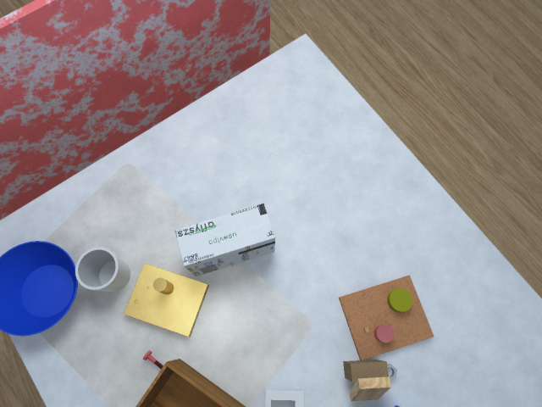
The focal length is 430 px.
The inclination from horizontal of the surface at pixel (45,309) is 0 deg.
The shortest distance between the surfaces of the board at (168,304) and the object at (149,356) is 4.6 centimetres.
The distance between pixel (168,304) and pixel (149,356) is 10.0 centimetres.
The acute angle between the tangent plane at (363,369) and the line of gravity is 90 deg.
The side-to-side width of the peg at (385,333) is 3.3 centimetres.
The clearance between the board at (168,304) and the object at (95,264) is 2.0 centimetres.
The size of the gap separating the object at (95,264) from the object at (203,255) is 11.9 centimetres.
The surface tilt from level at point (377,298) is 0 deg.
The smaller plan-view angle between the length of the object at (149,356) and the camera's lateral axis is 35 deg.
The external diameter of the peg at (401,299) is 4.5 centimetres.
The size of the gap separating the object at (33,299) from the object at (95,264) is 0.7 centimetres.
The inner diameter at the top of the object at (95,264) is 6.8 centimetres.
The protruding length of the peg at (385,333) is 2.3 centimetres.
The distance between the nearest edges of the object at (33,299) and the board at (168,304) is 9.2 centimetres.
